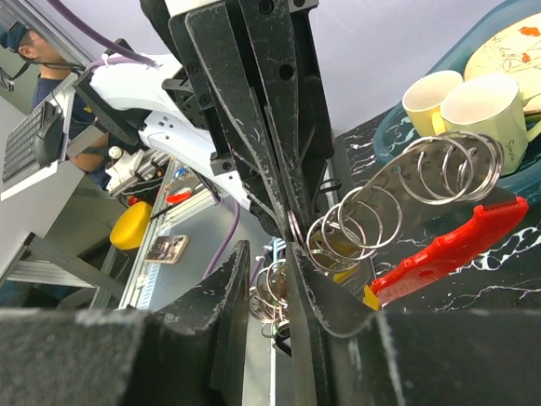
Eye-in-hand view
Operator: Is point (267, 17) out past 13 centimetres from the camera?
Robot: yes
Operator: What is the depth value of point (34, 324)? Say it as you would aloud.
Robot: three centimetres
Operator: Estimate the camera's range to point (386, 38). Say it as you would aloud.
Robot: sixty-eight centimetres
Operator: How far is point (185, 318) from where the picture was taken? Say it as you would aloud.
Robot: seven centimetres
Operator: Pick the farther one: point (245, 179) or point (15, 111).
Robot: point (15, 111)
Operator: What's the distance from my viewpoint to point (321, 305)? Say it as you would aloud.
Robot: eight centimetres
